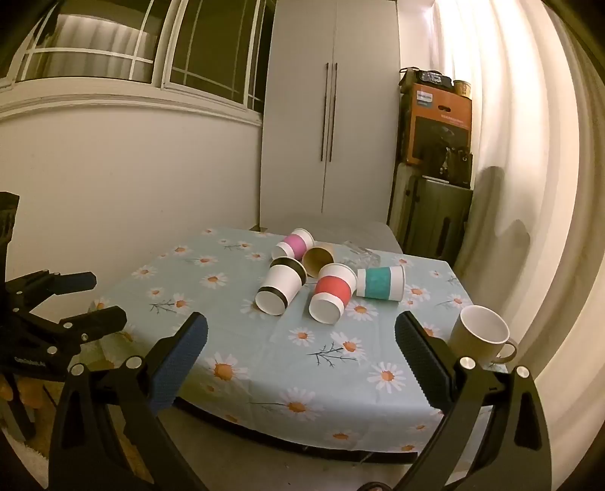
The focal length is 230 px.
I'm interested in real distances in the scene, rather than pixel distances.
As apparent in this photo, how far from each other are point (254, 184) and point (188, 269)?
53.83 inches

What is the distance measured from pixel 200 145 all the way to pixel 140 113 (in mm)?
435

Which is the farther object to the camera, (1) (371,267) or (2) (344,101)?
(2) (344,101)

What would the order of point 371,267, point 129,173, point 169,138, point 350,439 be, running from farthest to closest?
point 169,138, point 129,173, point 371,267, point 350,439

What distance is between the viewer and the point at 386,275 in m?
0.409

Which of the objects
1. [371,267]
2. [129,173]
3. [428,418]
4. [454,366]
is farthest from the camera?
[129,173]

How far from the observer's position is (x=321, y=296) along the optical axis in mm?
355

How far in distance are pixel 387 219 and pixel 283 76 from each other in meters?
1.361

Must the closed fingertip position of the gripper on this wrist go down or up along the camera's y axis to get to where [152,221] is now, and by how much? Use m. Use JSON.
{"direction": "up", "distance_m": 0.160}

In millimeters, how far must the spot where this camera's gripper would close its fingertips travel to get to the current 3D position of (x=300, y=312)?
274

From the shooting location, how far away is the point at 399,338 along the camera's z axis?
0.101m

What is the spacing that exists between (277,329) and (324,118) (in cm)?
156.5

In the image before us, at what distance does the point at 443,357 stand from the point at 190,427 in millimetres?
716

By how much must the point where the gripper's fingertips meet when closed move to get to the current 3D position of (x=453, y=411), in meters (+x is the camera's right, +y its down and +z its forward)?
(0.044, 0.010, -0.086)

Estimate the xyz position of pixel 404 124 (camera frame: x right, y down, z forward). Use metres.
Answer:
(0.712, -0.859, 1.288)

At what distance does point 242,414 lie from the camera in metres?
0.284

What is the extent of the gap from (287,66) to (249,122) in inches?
22.47

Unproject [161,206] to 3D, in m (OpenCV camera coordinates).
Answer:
(-0.589, -0.192, 0.853)

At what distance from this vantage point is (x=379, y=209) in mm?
1630

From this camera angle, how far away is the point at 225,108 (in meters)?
1.113

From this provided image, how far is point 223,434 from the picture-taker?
1.539ft

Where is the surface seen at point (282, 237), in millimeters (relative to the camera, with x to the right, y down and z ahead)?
(-51, -42, 713)

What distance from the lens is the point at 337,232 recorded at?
91.9 centimetres

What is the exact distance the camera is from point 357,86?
51.81 inches

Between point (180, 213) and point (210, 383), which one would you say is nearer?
point (210, 383)

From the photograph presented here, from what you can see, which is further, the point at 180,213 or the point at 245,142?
the point at 245,142

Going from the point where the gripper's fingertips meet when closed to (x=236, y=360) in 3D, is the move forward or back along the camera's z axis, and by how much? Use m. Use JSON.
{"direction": "forward", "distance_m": 0.155}
